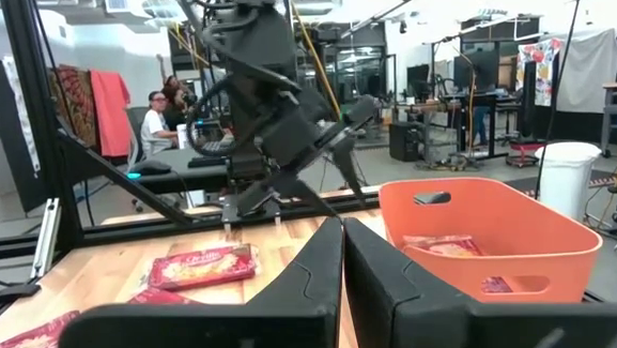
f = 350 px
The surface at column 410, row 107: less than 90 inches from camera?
No.
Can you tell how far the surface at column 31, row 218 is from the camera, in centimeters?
About 334.2 centimeters.
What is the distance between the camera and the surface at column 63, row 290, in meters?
About 0.535 meters.
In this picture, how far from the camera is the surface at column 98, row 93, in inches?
About 170.4 inches.
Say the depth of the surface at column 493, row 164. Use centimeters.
About 413.3 centimeters.
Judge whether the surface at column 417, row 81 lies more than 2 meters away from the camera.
Yes.
